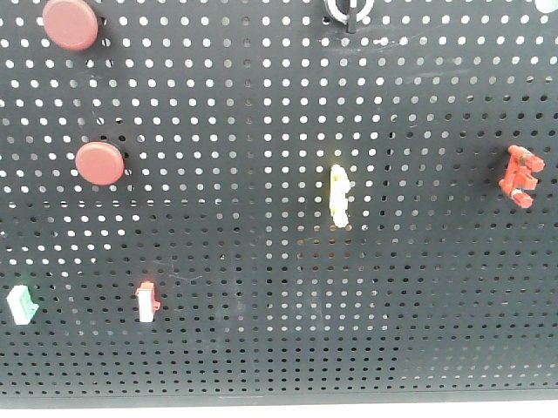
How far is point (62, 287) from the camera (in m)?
0.45
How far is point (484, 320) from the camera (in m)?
0.48
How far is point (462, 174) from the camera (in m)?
0.40
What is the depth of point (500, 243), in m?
0.44
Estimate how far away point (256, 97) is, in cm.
36.4
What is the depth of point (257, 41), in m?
0.34
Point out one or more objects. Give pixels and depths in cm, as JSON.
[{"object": "green white connector block", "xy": [23, 306], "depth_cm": 43.2}, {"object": "red terminal block", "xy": [520, 178], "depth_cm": 37.2}, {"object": "black perforated pegboard panel", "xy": [200, 199], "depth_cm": 40.4}, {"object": "yellow terminal block", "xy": [338, 202], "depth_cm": 36.7}, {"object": "red white connector block", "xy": [148, 304], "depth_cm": 43.7}]
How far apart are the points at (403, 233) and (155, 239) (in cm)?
24.5
